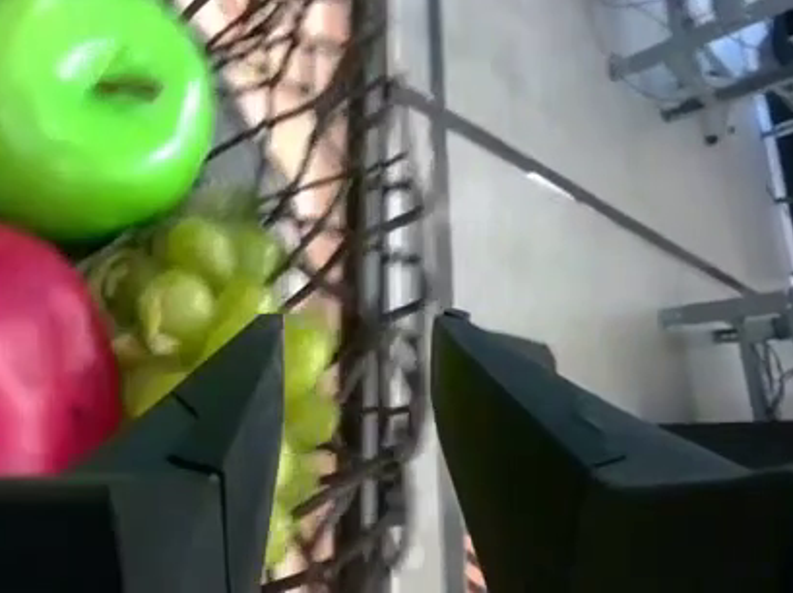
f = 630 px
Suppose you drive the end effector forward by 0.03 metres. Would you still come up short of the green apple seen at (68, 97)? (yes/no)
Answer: yes
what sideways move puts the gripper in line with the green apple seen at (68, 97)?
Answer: left by 0.073 metres
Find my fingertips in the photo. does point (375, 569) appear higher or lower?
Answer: lower
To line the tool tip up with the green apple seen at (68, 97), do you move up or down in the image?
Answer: up
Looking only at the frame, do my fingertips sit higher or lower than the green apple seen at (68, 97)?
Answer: lower
